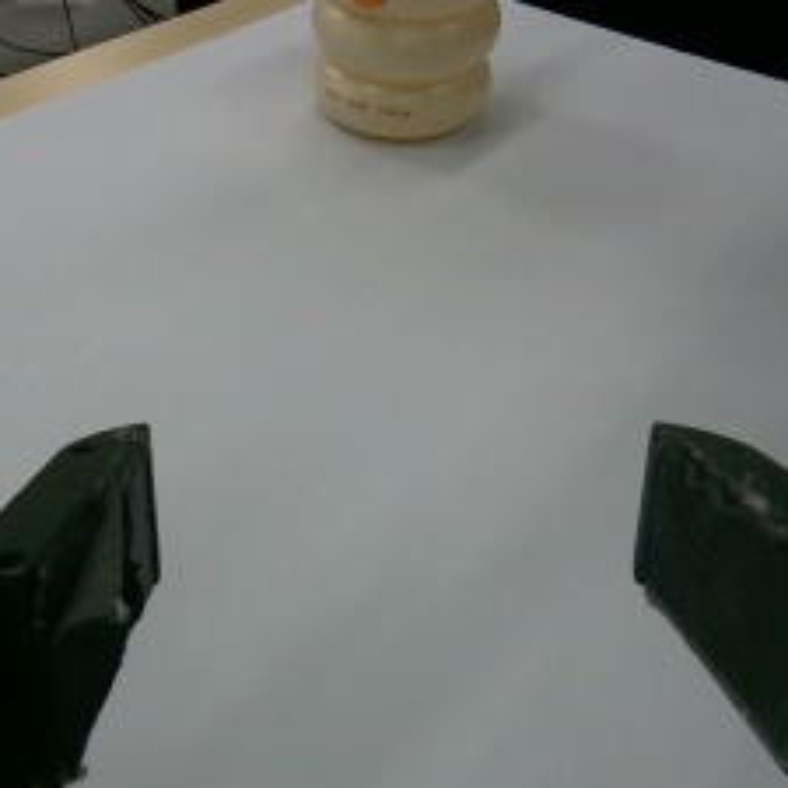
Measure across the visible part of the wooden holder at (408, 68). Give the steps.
Real size ≈ 9.5 cm
Edges: (316, 71), (488, 71)
Size in the image = 488 − 316 = 172 px
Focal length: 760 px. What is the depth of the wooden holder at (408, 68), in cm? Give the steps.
Distance = focal length × real size ÷ size in the image = 760 × 9.5 ÷ 172 = 42.0 cm
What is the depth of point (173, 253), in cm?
35.9
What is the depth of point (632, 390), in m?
0.303
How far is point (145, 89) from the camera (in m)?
0.475
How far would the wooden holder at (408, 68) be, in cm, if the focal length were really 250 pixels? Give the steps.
Distance = focal length × real size ÷ size in the image = 250 × 9.5 ÷ 172 = 13.8 cm
